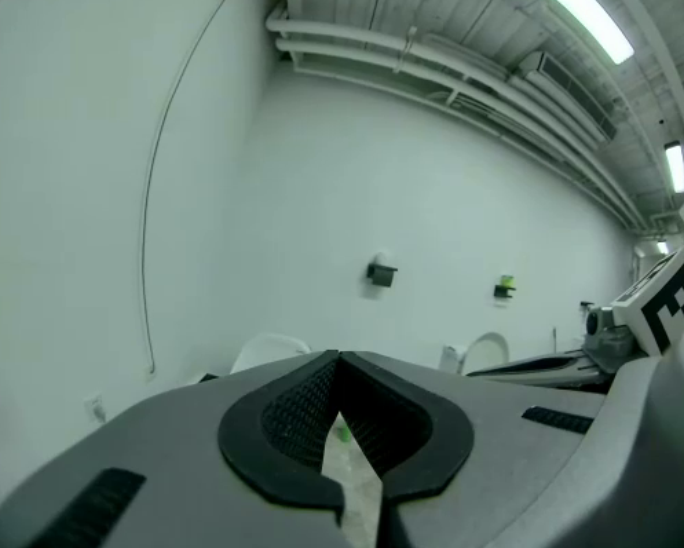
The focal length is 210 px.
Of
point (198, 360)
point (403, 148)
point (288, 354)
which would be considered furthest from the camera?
point (403, 148)

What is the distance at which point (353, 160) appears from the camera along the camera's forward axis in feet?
4.31

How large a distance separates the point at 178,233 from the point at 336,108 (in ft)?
4.45

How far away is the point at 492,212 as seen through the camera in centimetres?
148.7

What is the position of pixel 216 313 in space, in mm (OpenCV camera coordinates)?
(-853, 286, 1299)

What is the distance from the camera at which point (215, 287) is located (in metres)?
1.28

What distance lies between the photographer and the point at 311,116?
4.081 feet

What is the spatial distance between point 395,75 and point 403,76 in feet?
0.26

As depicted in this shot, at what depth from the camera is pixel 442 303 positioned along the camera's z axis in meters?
1.50

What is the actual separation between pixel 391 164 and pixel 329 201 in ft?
1.75

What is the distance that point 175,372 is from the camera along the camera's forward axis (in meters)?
0.91

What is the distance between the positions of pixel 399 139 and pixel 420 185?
1.252 ft

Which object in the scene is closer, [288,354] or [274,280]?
[288,354]

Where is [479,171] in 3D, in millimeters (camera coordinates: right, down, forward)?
(1165, -829, 1441)

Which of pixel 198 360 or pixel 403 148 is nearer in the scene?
pixel 198 360

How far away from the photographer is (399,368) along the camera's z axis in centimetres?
9.7

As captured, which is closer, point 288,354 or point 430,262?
point 288,354

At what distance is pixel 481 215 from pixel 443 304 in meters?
0.78

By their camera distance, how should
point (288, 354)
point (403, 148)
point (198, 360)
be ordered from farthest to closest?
point (403, 148), point (198, 360), point (288, 354)

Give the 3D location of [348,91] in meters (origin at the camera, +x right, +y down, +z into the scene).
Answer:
(0.065, -1.397, 1.252)

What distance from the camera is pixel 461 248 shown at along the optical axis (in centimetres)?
147.5

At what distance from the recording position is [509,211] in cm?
151.2

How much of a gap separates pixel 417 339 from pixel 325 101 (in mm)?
1915
